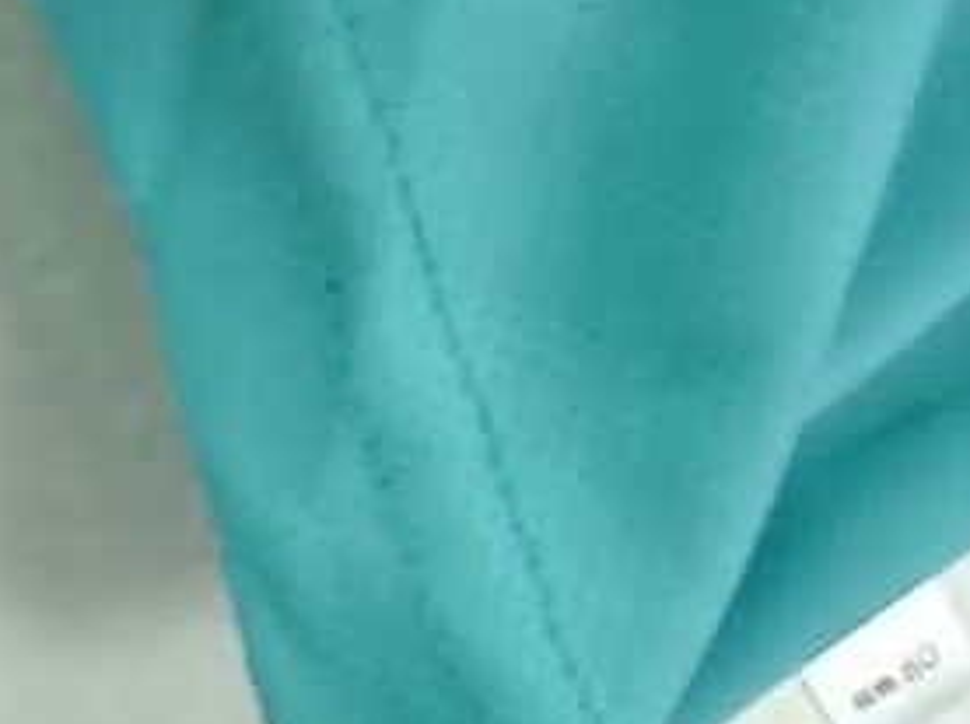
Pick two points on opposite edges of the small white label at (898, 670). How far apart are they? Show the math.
Physical size ≈ 1.9 cm
Opposite edges: (828, 720), (965, 623)
Size in the image = √((965 − 828)² + (720 − 623)²) = 168 px
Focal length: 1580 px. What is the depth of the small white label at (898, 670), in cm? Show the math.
Depth = focal length × physical size / size in the image = 1580 × 1.9 / 168 = 17.9 cm
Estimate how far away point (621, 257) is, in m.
0.105
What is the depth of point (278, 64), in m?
0.096
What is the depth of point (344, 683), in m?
0.108
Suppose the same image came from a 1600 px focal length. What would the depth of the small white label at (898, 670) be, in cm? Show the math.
Depth = focal length × physical size / size in the image = 1600 × 1.9 / 168 = 18.1 cm
